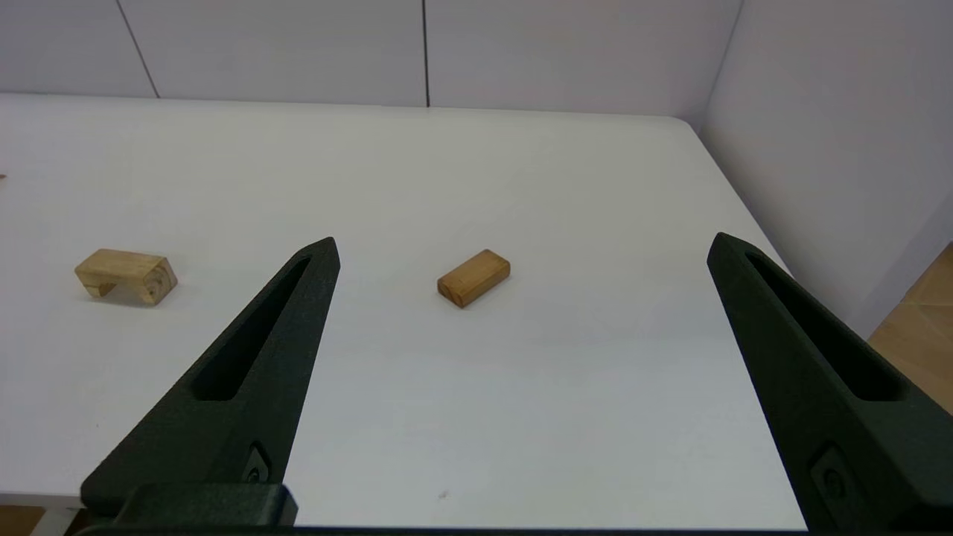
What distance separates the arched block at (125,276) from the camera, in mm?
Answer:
356 mm
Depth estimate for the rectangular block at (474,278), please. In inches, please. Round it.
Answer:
15 in
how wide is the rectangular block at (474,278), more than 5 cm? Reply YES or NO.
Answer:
NO
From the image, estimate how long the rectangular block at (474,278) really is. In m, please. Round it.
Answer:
0.06 m
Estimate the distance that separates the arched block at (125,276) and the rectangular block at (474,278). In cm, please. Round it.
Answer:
26 cm
